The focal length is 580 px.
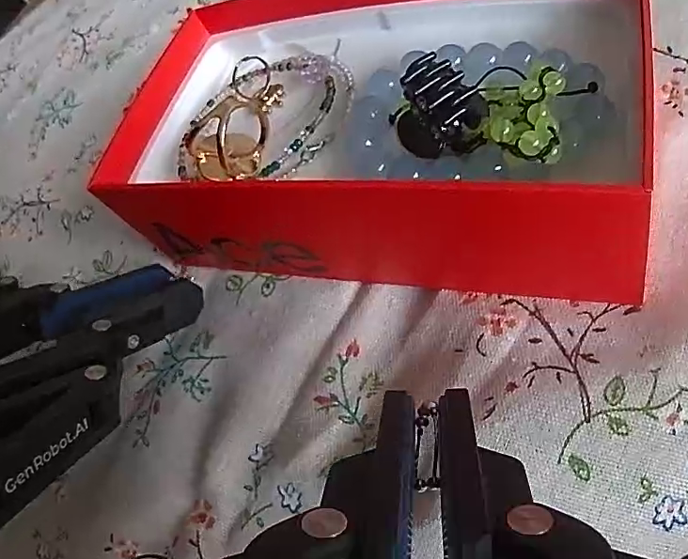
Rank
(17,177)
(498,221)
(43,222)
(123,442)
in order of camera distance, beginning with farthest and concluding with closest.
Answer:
(17,177) > (43,222) > (123,442) > (498,221)

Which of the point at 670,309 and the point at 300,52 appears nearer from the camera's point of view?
the point at 670,309

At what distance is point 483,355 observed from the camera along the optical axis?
160mm

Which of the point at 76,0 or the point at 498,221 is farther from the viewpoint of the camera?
the point at 76,0

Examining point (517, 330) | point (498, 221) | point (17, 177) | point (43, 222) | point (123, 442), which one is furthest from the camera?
point (17, 177)

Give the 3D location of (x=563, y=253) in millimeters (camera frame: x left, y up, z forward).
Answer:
(-55, 7, 138)

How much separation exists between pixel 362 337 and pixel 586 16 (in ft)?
0.410

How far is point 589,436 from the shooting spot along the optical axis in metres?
0.134

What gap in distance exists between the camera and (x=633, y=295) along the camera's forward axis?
14.6 cm

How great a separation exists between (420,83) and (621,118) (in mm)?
53

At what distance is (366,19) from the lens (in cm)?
19.6

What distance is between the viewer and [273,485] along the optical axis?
171 mm

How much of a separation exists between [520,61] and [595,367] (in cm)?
9.1

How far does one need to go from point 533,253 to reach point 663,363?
0.047 meters

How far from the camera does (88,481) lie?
0.194 m

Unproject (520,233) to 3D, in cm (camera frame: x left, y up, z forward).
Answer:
(-4.3, 1.1, 13.6)

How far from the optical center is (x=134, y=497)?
183 mm

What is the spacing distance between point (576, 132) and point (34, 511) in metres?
0.234

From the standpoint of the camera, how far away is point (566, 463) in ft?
0.438

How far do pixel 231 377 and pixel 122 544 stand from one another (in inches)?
2.87

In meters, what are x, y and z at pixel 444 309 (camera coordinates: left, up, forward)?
(-0.031, -0.009, 0.177)

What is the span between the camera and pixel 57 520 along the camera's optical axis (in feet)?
0.618

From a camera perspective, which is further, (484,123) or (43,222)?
(43,222)
